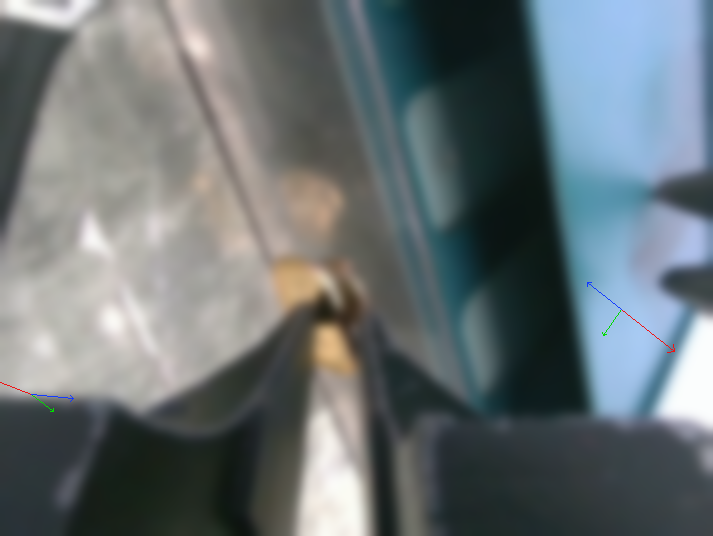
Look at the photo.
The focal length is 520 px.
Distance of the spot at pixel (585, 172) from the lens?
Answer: 19 cm
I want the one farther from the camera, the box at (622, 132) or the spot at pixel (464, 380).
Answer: The spot at pixel (464, 380)
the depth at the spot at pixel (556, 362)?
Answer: 33 cm
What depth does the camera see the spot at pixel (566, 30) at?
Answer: 17 cm
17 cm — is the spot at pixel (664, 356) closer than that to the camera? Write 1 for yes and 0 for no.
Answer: 0
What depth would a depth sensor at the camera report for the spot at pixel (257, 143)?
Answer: 27 cm
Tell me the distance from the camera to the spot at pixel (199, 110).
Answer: 25 cm
